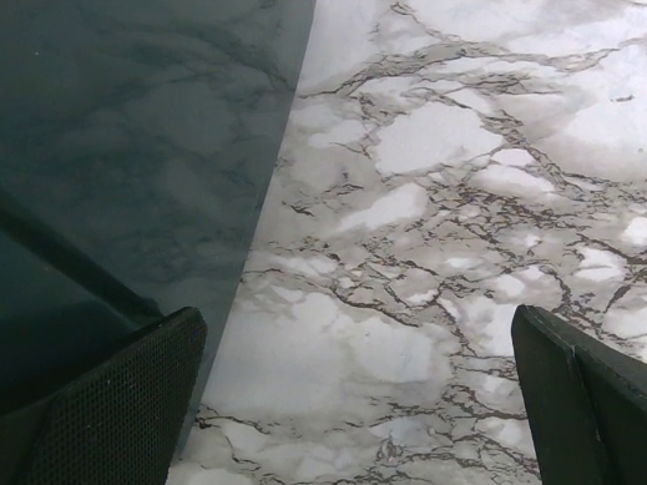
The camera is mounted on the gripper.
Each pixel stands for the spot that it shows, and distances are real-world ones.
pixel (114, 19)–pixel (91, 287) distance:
6 cm
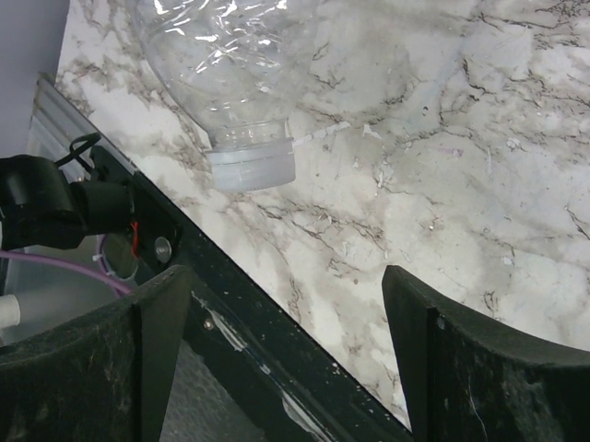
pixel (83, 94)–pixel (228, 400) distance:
44 cm
